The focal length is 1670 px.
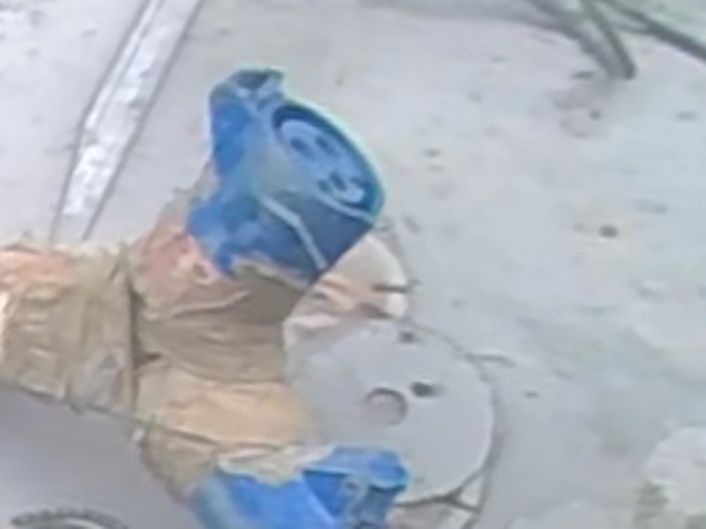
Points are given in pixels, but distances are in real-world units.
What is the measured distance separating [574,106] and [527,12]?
2.46 inches

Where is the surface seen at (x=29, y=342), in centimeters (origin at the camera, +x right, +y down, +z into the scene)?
(-11.0, 2.7, 56.5)

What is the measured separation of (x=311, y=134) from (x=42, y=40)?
0.29m

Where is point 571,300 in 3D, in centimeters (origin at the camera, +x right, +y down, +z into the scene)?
(8.8, 1.4, 68.3)

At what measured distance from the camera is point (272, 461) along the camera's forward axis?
20.64 inches

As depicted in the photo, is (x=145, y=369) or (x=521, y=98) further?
(x=521, y=98)

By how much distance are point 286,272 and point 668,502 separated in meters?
0.19

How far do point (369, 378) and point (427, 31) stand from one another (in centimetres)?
21.2

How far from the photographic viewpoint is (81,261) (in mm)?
552

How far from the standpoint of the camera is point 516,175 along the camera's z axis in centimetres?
72.1

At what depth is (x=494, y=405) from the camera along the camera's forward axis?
0.64 metres

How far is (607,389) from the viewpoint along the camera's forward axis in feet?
2.14

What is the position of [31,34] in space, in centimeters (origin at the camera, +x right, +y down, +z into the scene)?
(-15.1, -10.8, 77.5)

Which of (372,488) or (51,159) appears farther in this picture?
(51,159)

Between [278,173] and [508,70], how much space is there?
0.962 ft

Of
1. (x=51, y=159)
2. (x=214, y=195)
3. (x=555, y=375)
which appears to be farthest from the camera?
(x=51, y=159)

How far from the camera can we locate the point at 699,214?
72.6cm

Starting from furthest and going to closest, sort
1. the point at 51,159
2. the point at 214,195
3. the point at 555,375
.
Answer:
1. the point at 51,159
2. the point at 555,375
3. the point at 214,195

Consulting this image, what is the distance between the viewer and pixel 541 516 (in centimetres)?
60.5

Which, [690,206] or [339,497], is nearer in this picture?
[339,497]

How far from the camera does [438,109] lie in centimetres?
74.6

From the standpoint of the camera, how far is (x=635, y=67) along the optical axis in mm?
773

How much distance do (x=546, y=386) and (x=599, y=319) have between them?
4.2cm
